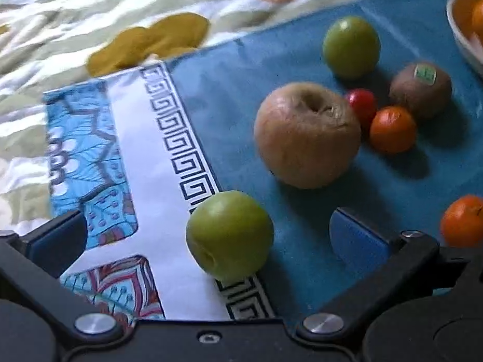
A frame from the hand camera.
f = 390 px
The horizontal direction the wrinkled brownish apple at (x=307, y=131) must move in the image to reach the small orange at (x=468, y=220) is right.
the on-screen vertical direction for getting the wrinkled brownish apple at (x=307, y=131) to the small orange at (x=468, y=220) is down
